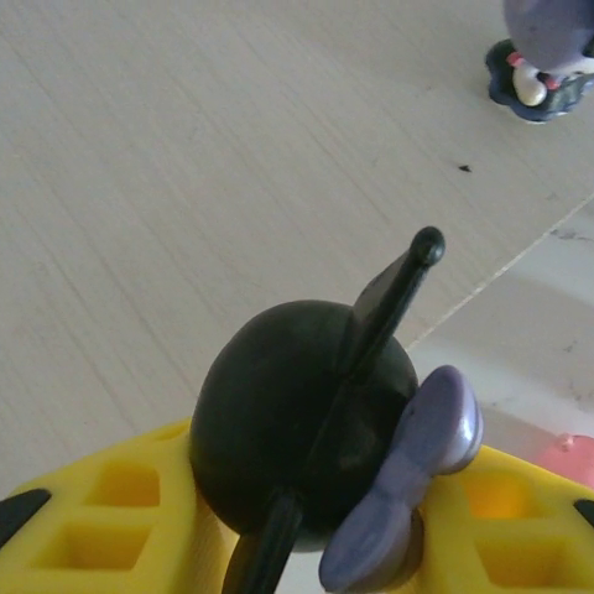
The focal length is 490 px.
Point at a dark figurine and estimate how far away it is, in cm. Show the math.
Location: (306, 392)
Edges: (277, 306), (370, 487)
Size in the image = √((370 − 277)² + (487 − 306)²) = 203 px
True size ≈ 3.1 cm
Depth = focal length × true size ÷ size in the image = 490 × 3.1 ÷ 203 = 7.5 cm
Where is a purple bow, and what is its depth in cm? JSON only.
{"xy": [438, 433], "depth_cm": 6.3}
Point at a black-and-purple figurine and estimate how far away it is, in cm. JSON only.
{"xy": [564, 42], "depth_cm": 10.1}
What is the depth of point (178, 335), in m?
0.125
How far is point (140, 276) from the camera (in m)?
0.128
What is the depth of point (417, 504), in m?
0.062
